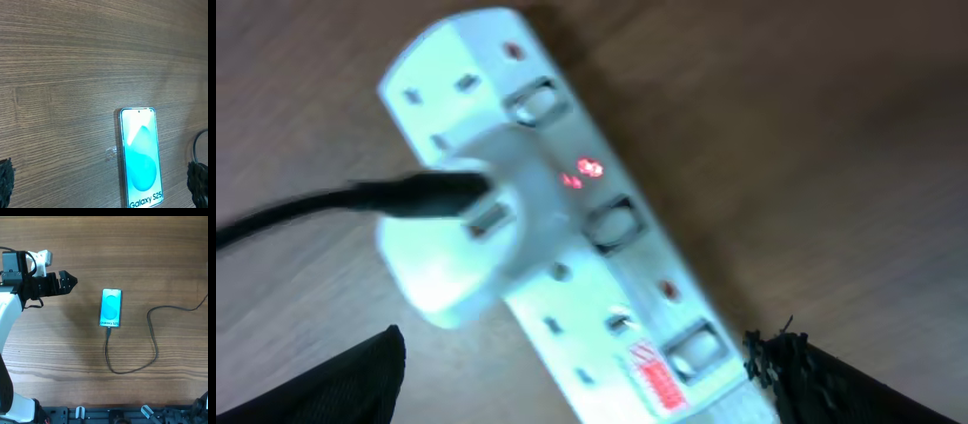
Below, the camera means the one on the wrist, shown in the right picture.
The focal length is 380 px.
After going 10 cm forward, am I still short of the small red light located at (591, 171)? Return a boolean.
False

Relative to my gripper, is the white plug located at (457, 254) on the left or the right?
left

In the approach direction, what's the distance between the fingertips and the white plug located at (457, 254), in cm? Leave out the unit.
3.1

